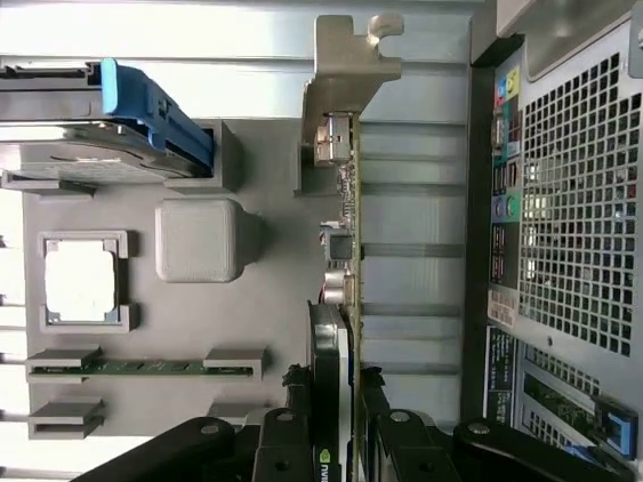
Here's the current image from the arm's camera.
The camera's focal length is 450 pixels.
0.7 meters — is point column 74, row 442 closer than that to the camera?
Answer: yes
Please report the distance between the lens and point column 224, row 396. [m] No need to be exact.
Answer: It's about 0.30 meters away.
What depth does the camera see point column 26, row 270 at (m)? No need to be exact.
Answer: Maybe 0.29 meters.
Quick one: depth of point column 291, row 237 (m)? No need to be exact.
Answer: 0.30 meters from the camera.
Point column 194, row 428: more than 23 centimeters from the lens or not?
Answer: no
